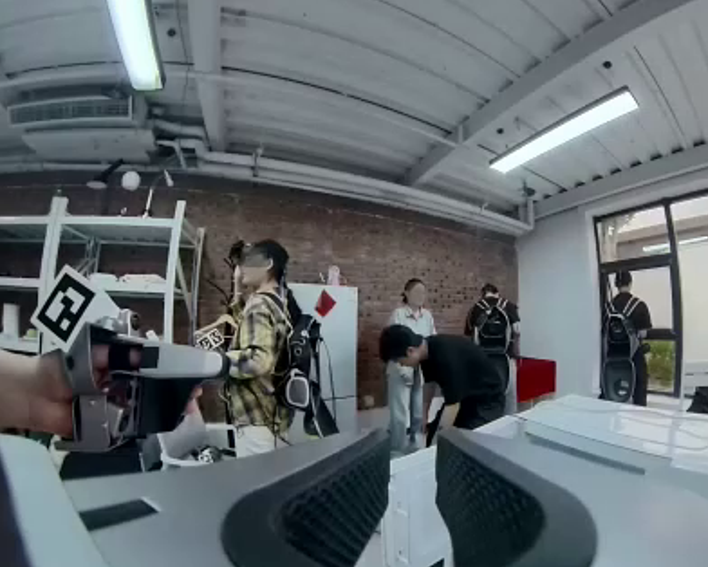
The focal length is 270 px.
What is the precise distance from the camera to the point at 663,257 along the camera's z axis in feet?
5.93

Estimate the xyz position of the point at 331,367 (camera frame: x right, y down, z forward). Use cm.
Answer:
(-18.4, 63.4, 204.8)

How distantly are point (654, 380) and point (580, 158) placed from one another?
2.68 meters

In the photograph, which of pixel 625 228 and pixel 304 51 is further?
pixel 625 228

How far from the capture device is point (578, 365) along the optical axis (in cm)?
258.5

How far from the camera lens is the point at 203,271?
250.8cm

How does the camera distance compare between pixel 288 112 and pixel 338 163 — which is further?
pixel 338 163

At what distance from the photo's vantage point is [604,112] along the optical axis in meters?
1.11

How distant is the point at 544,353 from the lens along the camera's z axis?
3080 mm

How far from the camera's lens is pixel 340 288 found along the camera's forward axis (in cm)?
216.4

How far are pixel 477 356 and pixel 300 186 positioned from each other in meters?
2.20

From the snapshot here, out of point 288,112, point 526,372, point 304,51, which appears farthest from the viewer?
point 526,372

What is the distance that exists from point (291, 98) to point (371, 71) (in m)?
0.71

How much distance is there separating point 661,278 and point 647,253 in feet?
1.17

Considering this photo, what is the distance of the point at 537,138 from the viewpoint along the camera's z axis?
5.120ft

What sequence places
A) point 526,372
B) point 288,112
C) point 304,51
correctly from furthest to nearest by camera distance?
point 526,372
point 288,112
point 304,51

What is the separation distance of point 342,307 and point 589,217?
3.31 meters

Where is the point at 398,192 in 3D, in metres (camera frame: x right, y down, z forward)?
(0.425, -0.931, 2.679)

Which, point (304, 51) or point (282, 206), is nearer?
point (304, 51)

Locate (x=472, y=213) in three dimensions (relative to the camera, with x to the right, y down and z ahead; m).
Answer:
(1.400, -0.865, 3.033)

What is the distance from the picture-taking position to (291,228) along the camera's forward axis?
278.6cm

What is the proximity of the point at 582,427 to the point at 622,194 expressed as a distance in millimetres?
3493

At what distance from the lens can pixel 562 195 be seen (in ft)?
9.35
